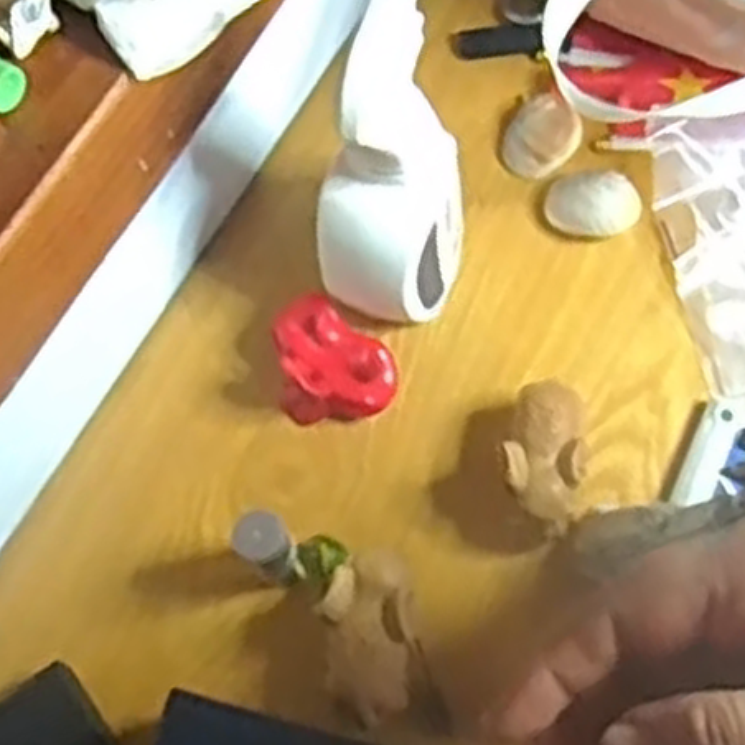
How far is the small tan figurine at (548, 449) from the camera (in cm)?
64.6
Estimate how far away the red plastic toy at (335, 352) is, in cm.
67.5
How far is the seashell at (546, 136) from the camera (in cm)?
74.1
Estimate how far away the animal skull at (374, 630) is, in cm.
60.5
